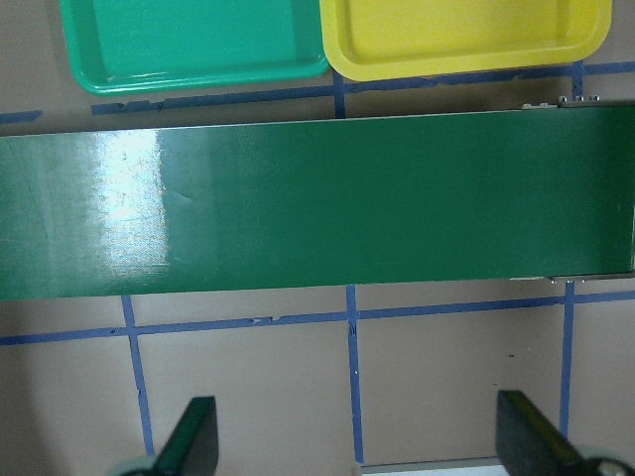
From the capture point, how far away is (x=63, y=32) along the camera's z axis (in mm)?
447

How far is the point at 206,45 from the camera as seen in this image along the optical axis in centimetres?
44.8

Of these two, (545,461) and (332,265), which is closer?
(545,461)

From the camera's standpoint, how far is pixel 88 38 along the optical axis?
43.8 centimetres

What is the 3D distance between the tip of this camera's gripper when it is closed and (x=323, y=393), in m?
0.390

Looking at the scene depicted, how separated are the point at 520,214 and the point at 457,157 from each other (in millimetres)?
78

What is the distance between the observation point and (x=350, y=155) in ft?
1.321

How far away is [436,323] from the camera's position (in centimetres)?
51.1

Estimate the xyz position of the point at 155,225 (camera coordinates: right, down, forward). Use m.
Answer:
(-0.149, -0.011, 0.418)

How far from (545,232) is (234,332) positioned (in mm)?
333

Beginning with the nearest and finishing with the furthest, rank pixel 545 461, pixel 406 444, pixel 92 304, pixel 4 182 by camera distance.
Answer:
pixel 545 461
pixel 4 182
pixel 92 304
pixel 406 444

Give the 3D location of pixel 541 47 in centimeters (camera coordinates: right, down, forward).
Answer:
(20.5, -17.7, 42.7)

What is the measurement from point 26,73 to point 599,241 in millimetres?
570

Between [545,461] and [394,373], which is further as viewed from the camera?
[394,373]

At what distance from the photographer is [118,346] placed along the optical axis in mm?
519

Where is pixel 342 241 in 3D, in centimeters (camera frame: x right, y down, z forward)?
(2.1, 0.3, 41.8)

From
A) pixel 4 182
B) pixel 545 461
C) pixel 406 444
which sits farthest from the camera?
pixel 406 444

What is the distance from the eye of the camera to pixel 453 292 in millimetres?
503

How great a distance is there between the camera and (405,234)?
1.365 ft

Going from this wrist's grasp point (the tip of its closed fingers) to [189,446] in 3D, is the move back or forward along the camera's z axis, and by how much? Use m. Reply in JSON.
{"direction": "back", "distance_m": 0.044}

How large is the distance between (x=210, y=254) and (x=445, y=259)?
21.4 cm

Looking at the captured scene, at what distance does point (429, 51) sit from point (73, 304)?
1.509 ft

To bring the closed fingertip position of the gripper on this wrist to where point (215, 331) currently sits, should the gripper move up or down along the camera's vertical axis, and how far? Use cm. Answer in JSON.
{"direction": "down", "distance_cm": 4.7}

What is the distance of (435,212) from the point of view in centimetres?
41.2

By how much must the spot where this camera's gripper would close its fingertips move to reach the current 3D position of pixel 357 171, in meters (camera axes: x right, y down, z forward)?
(0.022, -0.117, 0.245)

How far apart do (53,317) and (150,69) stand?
291mm

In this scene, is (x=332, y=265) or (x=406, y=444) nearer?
(x=332, y=265)
